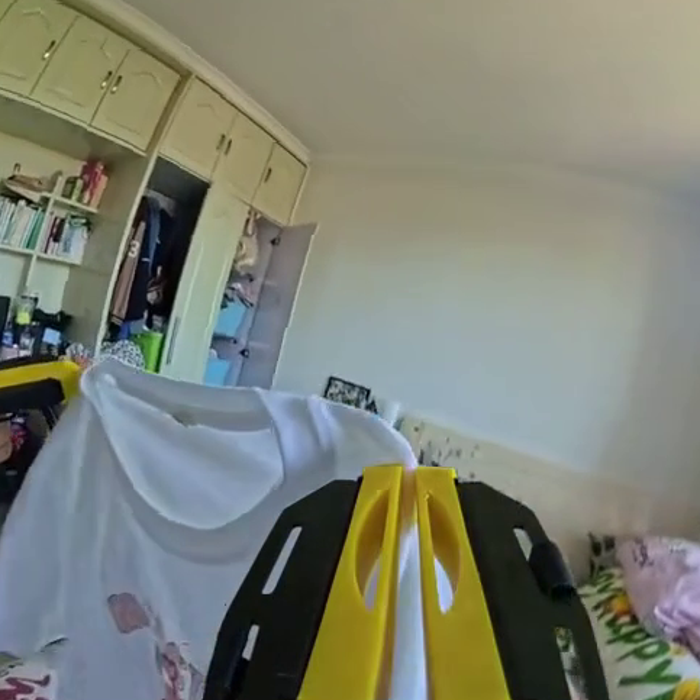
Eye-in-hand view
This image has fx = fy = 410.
Give me the depth of point <592, 251>. I need it in feet.

8.0

Quick one: depth of point <539, 280>? I need it in feet.

8.5

What's the distance from my viewpoint to point <445, 631>? I need it in feet.

0.2

Determine whether point <147, 345> is located at a distance greater than 14 ft from the camera.

No.

Camera-to-point <125, 180> range? I need it in feet.

8.2

I want to know how far point <552, 229> is from the camera. I need it in feet.

8.5

Along the viewing direction, how far away is point <651, 207>? I need it in feet.

7.5

Distance, point <592, 251> to point <445, 631>? I need it in feet.

9.7

